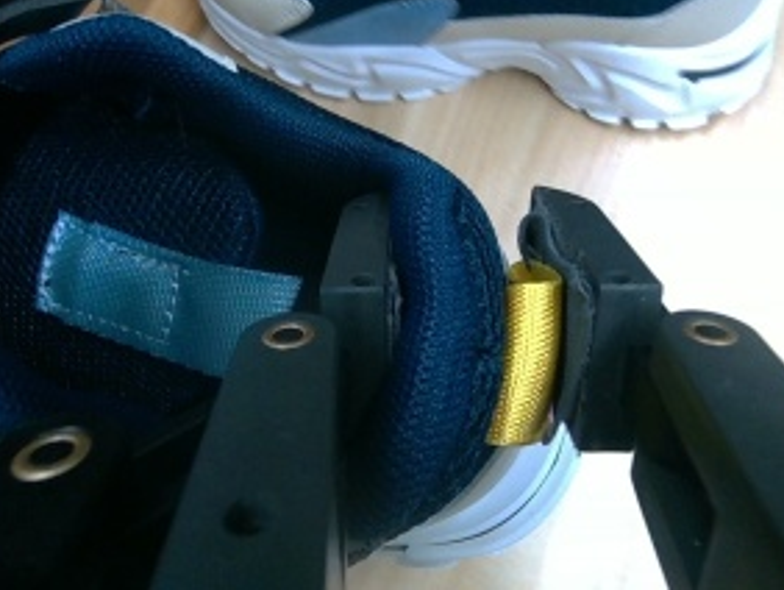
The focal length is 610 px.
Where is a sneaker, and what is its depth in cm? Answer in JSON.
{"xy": [379, 9], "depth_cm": 20.2}
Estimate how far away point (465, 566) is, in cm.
19.7
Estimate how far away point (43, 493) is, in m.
0.055
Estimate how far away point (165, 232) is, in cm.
11.4
